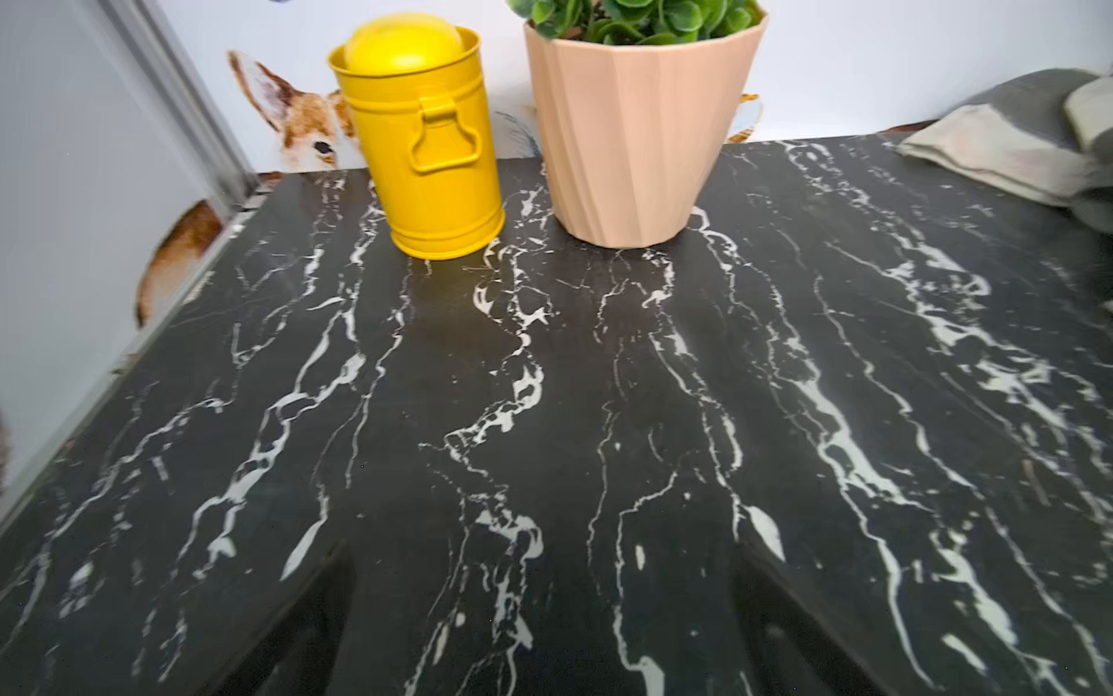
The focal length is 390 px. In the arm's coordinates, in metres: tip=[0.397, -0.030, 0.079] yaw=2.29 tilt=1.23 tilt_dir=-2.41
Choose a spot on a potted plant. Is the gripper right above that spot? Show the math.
Potted plant: at (638, 120)
Where the gripper would land: (551, 621)
Error right in the image ≈ 0.052 m
Error up in the image ≈ 0.193 m
Image right, in the arm's axes = (cos(yaw), sin(yaw)) = (cos(2.29), sin(2.29)) = (-0.659, 0.752)
Image up, in the arm's axes = (-sin(yaw), cos(yaw)) = (-0.752, -0.659)
Move = error right * image right + error up * image up = 0.052 * (-0.659, 0.752) + 0.193 * (-0.752, -0.659) = (-0.179, -0.088) m
Goal = tip + move = (0.397, -0.030) + (-0.179, -0.088) = (0.218, -0.118) m
Distance to move = sqrt((-0.179)^2 + (-0.088)^2) = 0.199 m
Lined up (within 0.02 m)? 0.199 >= 0.02, so no
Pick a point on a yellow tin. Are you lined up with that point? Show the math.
Yellow tin: at (422, 138)
Where the gripper would land: (551, 621)
Error right in the image ≈ -0.072 m
Error up in the image ≈ 0.213 m
Image right, in the arm's axes = (cos(yaw), sin(yaw)) = (cos(2.29), sin(2.29)) = (-0.659, 0.752)
Image up, in the arm's axes = (-sin(yaw), cos(yaw)) = (-0.752, -0.659)
Move = error right * image right + error up * image up = -0.072 * (-0.659, 0.752) + 0.213 * (-0.752, -0.659) = (-0.113, -0.195) m
Goal = tip + move = (0.397, -0.030) + (-0.113, -0.195) = (0.284, -0.225) m
Distance to move = sqrt((-0.113)^2 + (-0.195)^2) = 0.225 m
Lined up (within 0.02 m)? 0.225 >= 0.02, so no
